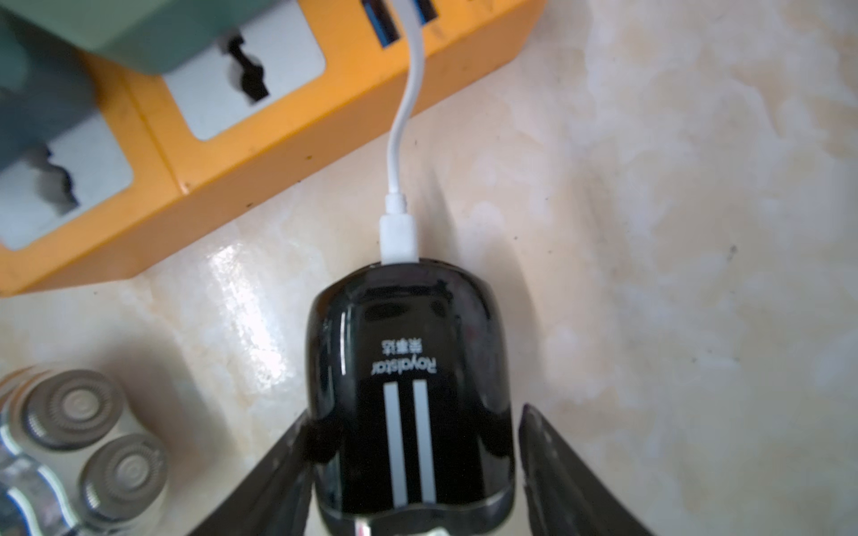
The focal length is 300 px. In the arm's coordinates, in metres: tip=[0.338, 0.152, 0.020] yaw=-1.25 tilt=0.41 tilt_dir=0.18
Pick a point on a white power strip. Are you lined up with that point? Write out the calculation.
White power strip: pixel (281, 45)
Spot straight below the gripper: (418, 407)
Offset right in the image ≈ -0.033 m
Offset up in the image ≈ 0.096 m
Image right, in the arm's axes = (cos(yaw), sin(yaw)) = (cos(-1.25), sin(-1.25)) = (0.315, -0.949)
Image up, in the arm's axes = (-sin(yaw), cos(yaw)) = (0.949, 0.315)
Move = offset right · image right + offset up · image up = -0.033 · (0.315, -0.949) + 0.096 · (0.949, 0.315) = (0.081, 0.062) m
Goal = tip + move = (0.338, 0.152) + (0.081, 0.062) = (0.419, 0.214) m
Length of the move = √(0.081² + 0.062²) = 0.102 m
Lined up (within 0.02 m)? 0.102 ≥ 0.02, so no
